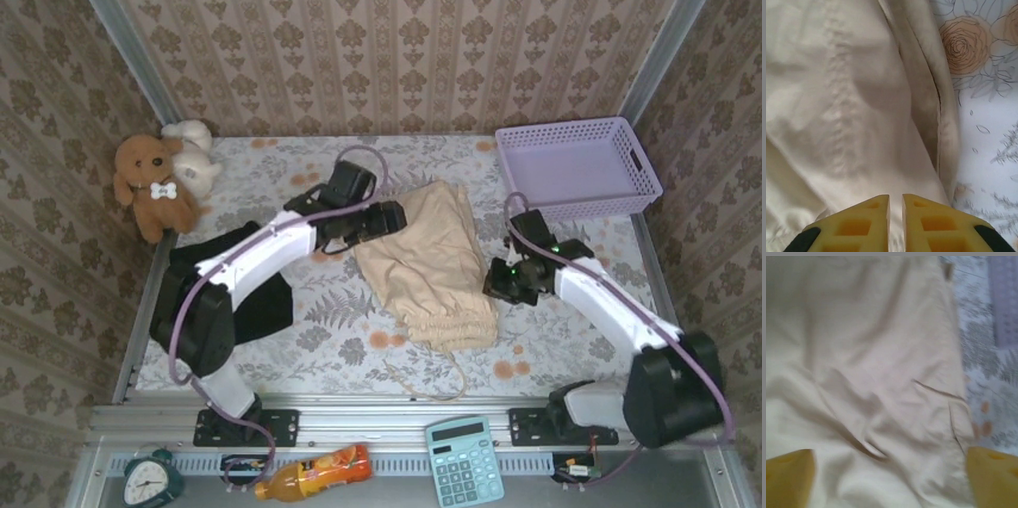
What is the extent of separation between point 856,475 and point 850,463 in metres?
0.014

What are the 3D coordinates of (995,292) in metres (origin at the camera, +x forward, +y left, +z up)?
(0.357, -0.180, 0.156)

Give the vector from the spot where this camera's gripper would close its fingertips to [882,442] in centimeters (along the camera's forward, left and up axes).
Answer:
(14.1, 1.0, -3.4)

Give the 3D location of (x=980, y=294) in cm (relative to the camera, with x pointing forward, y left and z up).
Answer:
(35.2, -15.1, 15.1)

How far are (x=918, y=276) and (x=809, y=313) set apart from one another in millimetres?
161

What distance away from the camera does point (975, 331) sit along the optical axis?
1.131ft

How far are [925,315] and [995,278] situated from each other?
6.62 inches

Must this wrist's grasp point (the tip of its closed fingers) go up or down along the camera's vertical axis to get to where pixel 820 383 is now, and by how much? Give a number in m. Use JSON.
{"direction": "up", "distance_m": 0.033}

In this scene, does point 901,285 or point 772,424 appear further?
point 901,285

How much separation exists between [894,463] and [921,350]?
0.492 ft

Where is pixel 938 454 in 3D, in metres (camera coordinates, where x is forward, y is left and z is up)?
(0.269, -0.061, -0.095)

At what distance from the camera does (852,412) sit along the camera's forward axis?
23.1 centimetres

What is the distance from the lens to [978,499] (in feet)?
0.274

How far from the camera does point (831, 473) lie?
20.7cm

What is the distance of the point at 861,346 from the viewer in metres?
0.239

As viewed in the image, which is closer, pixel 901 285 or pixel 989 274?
pixel 901 285

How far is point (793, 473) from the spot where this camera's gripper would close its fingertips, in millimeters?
41

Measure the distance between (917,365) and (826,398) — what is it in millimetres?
129

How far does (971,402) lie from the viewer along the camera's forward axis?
0.340 m

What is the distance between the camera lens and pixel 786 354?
0.646ft

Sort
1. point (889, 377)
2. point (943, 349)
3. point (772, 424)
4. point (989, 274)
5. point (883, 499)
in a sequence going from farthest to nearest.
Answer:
point (989, 274), point (943, 349), point (889, 377), point (883, 499), point (772, 424)

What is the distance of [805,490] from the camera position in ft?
0.273

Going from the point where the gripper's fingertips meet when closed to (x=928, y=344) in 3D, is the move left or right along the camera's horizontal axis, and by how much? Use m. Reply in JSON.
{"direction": "right", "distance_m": 0.052}

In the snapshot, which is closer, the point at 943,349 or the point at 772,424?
the point at 772,424

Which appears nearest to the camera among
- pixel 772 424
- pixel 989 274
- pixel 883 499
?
pixel 772 424

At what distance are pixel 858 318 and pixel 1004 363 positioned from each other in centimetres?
29.6

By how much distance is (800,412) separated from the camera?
20.3 centimetres
